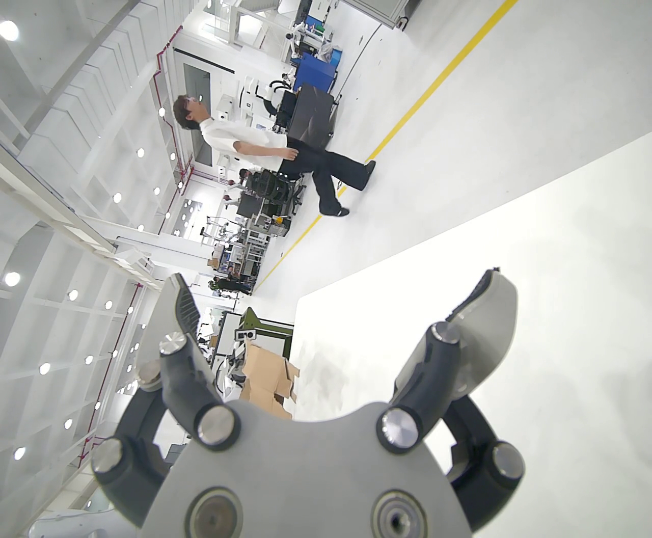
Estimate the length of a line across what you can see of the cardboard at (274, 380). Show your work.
True size ≈ 11.5 cm
Edge pixels: (246, 376), (294, 383)
Apparent size = √((294 − 246)² + (383 − 376)²) = 49 px
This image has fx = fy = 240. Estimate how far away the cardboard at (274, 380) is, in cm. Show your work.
Depth = focal length × true size ÷ apparent size = 240 × 11.5 ÷ 49 = 56.3 cm
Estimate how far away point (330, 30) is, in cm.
447.2
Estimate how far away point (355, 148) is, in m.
2.331
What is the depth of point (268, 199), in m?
3.593
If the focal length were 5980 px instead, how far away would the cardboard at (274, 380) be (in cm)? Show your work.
Depth = focal length × true size ÷ apparent size = 5980 × 11.5 ÷ 49 = 1403.5 cm
